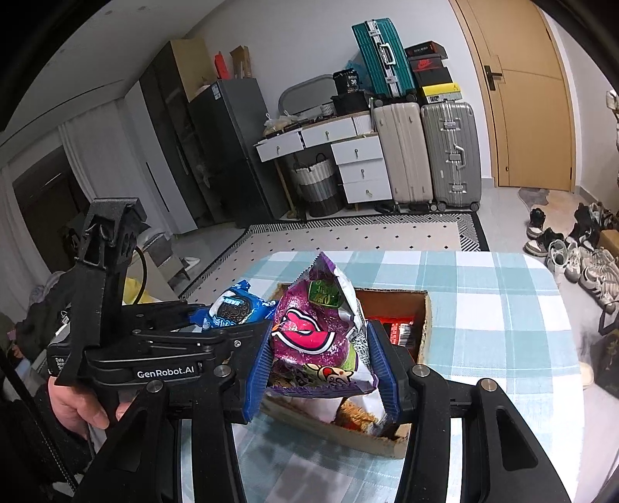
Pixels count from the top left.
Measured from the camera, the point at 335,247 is 4.8 feet away.
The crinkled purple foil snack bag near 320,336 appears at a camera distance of 0.3 feet.
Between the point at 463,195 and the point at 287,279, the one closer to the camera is the point at 287,279.
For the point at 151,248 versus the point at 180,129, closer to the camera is the point at 151,248.
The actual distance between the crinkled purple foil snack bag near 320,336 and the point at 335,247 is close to 4.6 feet.
